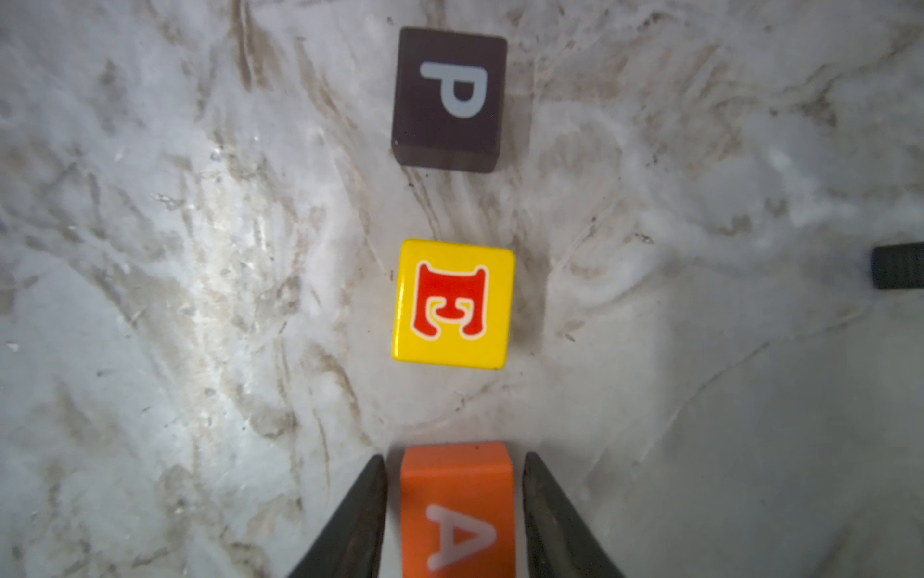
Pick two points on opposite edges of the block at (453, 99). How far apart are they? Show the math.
Actual span ≈ 2.8 cm
Edge pixels: (395, 95), (502, 104)
Span in pixels = √((502 - 395)² + (104 - 95)²) = 107 px
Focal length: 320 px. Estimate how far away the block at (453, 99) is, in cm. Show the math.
Distance from the camera = focal length · actual span / span in pixels = 320 · 2.8 / 107 = 8.4 cm
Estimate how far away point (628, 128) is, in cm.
10.3
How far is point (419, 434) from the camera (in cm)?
9.9
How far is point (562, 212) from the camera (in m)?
0.10
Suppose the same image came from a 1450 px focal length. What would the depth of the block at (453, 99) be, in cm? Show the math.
Distance from the camera = focal length · actual span / span in pixels = 1450 · 2.8 / 107 = 37.9 cm
